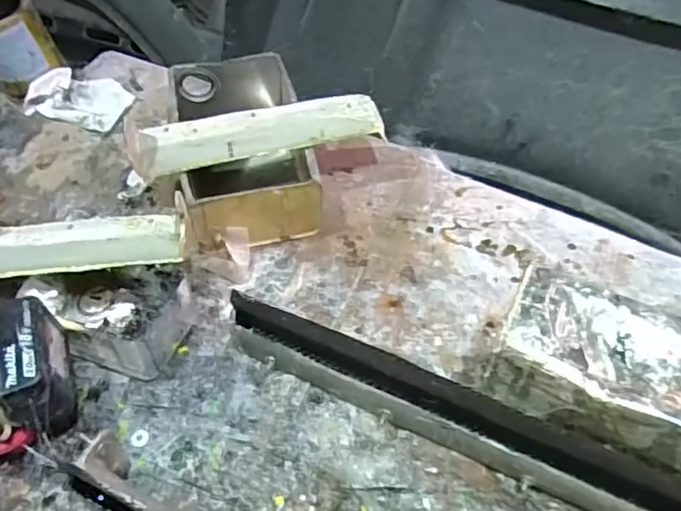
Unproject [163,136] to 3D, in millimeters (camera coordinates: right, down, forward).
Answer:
(-221, -148, 727)

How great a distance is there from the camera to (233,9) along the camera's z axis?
1.47 metres

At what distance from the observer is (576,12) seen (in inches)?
50.64

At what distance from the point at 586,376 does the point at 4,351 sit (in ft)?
1.64

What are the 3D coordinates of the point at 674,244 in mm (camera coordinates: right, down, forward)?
(803, -26, 1428)

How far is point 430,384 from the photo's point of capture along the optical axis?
520 mm

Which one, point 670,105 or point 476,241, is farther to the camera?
point 670,105

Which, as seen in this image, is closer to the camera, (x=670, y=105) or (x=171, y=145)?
(x=171, y=145)

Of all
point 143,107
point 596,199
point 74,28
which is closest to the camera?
point 143,107

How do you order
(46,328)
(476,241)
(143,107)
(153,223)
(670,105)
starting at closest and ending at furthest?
(46,328) < (153,223) < (476,241) < (143,107) < (670,105)

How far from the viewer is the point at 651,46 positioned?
127.9 cm

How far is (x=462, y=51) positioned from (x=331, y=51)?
340 millimetres

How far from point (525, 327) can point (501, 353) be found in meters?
0.03

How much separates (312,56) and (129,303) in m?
1.06

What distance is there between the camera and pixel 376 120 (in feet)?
2.48

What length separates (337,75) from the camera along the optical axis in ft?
5.20

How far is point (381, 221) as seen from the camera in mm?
791

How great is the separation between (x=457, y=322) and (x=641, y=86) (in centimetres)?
94.9

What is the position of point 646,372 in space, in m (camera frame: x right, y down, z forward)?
(0.248, 0.095, 0.481)

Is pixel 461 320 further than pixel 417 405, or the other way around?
pixel 461 320

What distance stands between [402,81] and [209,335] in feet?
3.48

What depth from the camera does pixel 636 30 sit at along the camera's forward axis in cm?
126.7

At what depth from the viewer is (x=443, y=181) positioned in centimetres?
84.3
